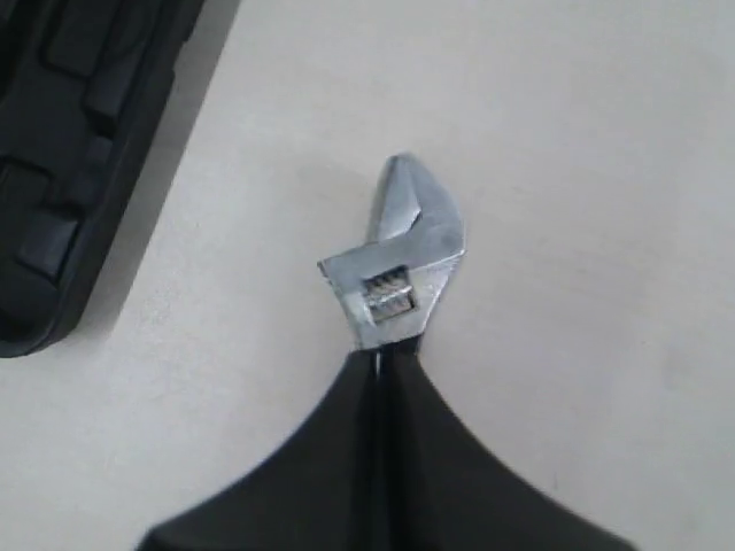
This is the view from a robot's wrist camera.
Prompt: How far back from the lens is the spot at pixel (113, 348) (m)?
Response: 0.186 m

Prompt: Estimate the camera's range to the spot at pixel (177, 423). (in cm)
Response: 18.7 cm

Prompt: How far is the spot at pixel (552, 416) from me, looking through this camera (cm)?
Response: 19.6 cm

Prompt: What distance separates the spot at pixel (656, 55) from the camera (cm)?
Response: 20.6 cm

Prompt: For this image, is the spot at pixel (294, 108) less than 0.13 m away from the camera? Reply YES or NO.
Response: NO

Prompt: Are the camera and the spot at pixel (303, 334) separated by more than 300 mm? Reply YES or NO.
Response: NO

